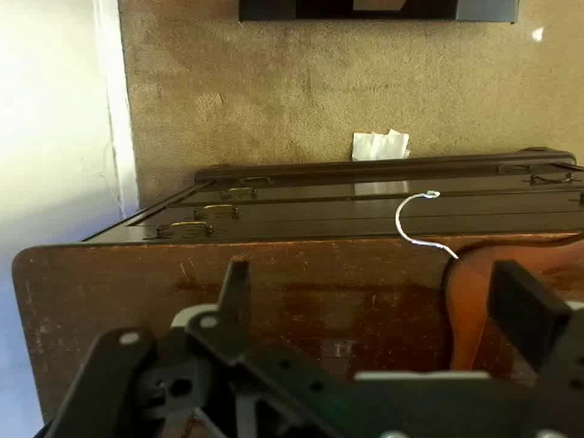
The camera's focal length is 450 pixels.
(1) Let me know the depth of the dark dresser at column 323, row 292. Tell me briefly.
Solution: Its depth is about 45.6 centimeters.
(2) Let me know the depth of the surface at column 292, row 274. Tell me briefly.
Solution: Its depth is about 45.4 centimeters.
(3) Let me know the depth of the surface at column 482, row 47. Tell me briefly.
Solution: Its depth is about 111.3 centimeters.
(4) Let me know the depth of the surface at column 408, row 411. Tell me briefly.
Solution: Its depth is about 7.9 centimeters.
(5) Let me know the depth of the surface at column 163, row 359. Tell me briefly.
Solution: Its depth is about 10.9 centimeters.
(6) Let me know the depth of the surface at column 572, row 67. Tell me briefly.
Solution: Its depth is about 111.1 centimeters.
